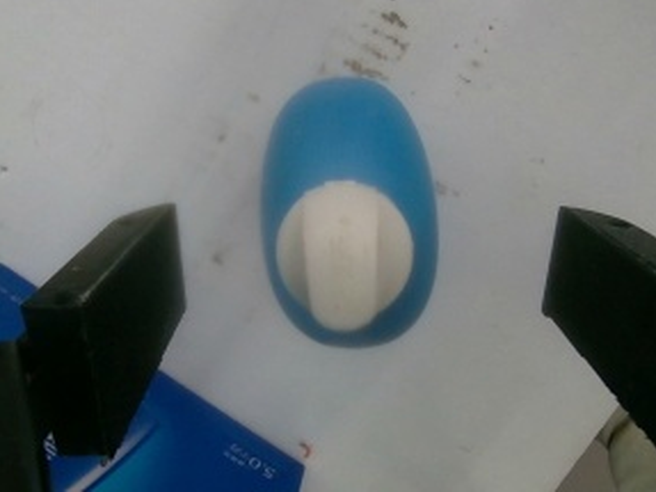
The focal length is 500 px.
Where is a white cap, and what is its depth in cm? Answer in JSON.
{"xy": [344, 250], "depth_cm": 10.9}
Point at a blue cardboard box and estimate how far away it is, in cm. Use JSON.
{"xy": [188, 449], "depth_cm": 27.4}
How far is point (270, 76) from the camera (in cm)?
30.0
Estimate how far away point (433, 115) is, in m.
0.292
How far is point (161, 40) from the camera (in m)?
0.305
